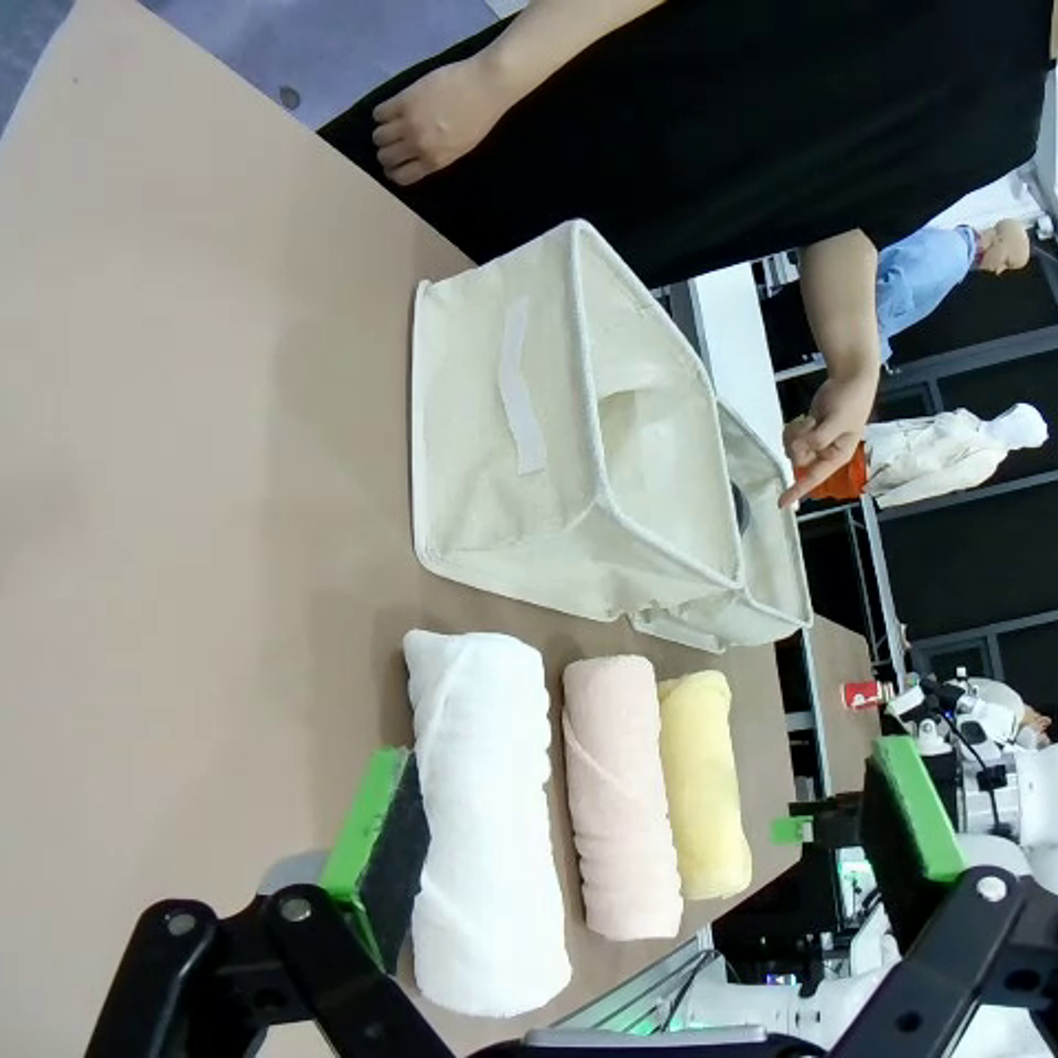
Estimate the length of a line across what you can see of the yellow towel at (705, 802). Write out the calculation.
Actual size ≈ 20.8 cm
Edge pixels: (690, 675), (717, 899)
Apparent size = √((717 − 690)² + (899 − 675)²) = 226 px
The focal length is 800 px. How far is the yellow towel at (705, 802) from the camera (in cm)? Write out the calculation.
Depth = focal length × actual size / apparent size = 800 × 20.8 / 226 = 73.6 cm
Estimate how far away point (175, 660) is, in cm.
30.7
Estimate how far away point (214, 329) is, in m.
0.362
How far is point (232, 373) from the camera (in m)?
0.371
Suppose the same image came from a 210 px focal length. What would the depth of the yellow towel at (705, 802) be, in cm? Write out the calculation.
Depth = focal length × actual size / apparent size = 210 × 20.8 / 226 = 19.3 cm
